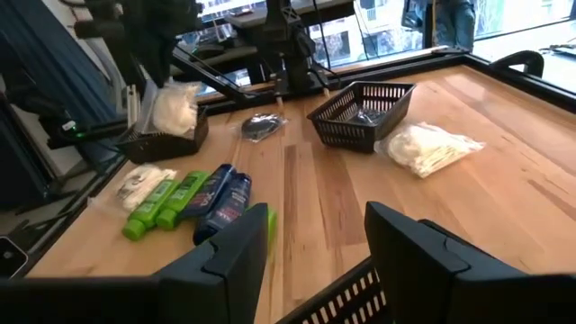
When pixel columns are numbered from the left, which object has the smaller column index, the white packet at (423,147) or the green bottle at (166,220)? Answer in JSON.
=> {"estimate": "the green bottle"}
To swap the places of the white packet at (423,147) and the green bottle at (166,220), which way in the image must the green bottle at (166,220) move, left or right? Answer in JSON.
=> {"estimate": "right"}
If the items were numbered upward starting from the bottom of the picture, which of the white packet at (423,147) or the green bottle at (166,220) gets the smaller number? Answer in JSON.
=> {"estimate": "the green bottle"}
